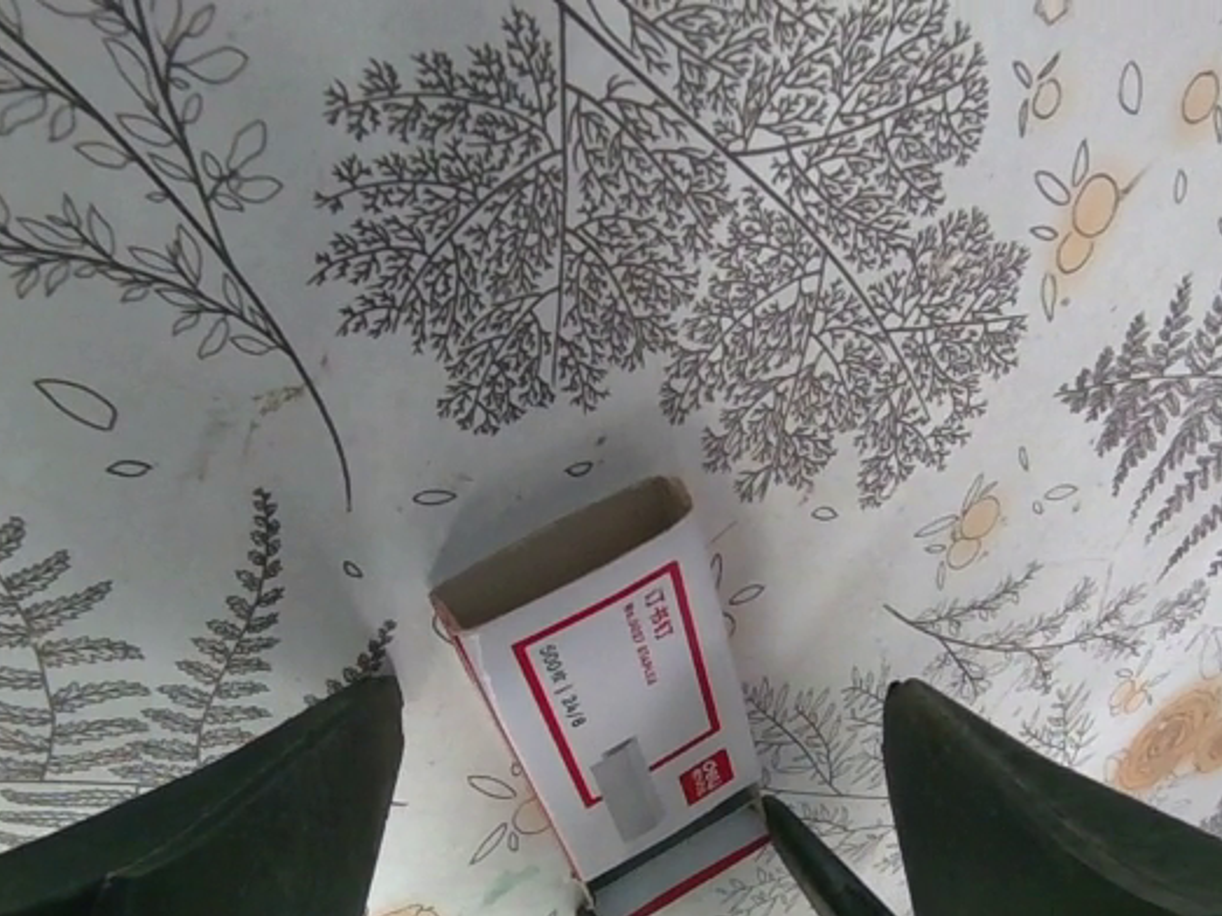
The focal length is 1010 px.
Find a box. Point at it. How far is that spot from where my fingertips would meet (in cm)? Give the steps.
Where the fingertips would meet: pixel (642, 698), depth ≈ 14.9 cm
Box: pixel (580, 618), depth ≈ 14.5 cm
Forward = object depth − fingertip depth = 14.5 − 14.9 = -0.4 cm
Right of the fingertips ≈ -0.9 cm
Down from the fingertips ≈ -1.2 cm
Straight-line distance = √(forward² + right² + down²) = √((-0.4)² + (-0.9)² + (-1.2)²) = 1.6 cm
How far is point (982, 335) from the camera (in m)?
0.169
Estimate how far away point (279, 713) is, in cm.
14.3
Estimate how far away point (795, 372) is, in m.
0.154
